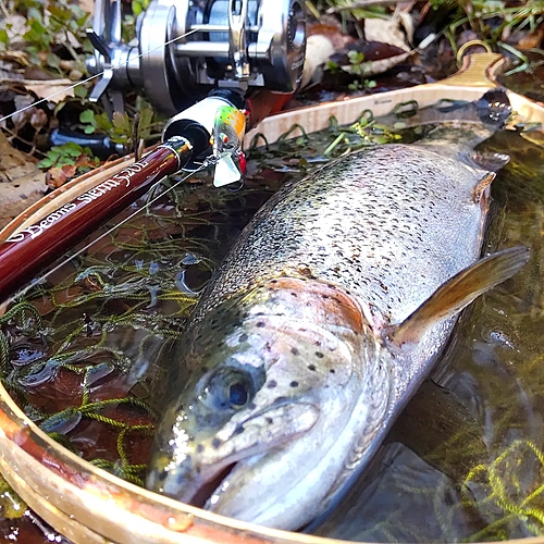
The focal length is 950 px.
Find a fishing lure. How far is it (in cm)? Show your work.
Pixel: (229, 145)
Edges: (226, 184), (230, 106)
Size in pixels = sqrt((230 - 226)^2 + (184 - 106)^2) = 78 px
Physical size ≈ 3.6 cm
Distance from the camera = focal length * physical size / size in pixels = 950 * 3.6 / 78 = 43.8 cm
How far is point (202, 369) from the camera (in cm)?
31.2
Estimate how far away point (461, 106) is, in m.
0.614
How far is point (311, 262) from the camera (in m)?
0.364
